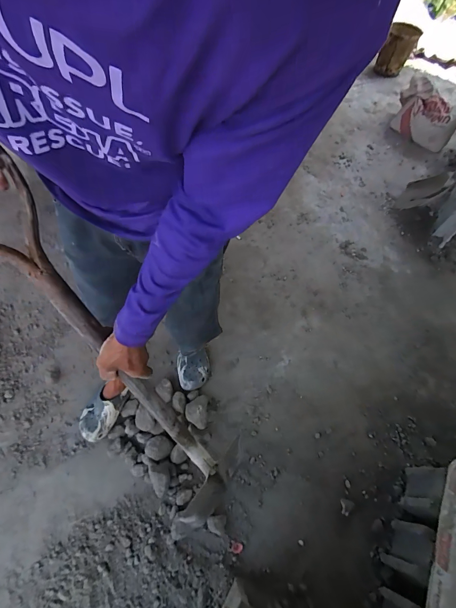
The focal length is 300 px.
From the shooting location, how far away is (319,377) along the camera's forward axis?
1.178m

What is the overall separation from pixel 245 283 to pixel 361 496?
2.960 feet

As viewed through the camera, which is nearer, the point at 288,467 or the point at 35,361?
the point at 288,467

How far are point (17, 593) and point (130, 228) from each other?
3.622 feet

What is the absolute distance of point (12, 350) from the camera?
3.931 ft

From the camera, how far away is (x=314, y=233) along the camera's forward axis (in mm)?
1609

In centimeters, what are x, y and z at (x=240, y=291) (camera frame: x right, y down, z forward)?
(5.6, -5.6, 136.4)

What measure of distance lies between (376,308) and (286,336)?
455mm

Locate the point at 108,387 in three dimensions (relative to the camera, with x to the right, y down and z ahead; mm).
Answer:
(-411, 287, 1047)

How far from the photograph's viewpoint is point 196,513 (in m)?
0.691

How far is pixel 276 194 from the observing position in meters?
0.297

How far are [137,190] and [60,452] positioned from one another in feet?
3.331

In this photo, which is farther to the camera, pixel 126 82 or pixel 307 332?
pixel 307 332

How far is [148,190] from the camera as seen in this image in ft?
1.340

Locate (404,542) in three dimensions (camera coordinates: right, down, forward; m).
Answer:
(0.516, 0.700, 0.893)

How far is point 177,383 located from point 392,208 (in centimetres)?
154.5

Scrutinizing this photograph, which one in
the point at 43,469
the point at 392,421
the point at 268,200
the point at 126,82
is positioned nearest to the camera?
the point at 126,82

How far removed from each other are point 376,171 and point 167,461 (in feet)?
6.519

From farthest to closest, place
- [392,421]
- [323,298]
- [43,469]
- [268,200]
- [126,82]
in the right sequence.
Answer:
[323,298], [392,421], [43,469], [268,200], [126,82]

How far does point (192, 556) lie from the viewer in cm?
90.1

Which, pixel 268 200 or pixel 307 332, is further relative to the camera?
pixel 307 332

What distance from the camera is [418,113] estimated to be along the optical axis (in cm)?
200.7

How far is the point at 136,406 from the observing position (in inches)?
42.12
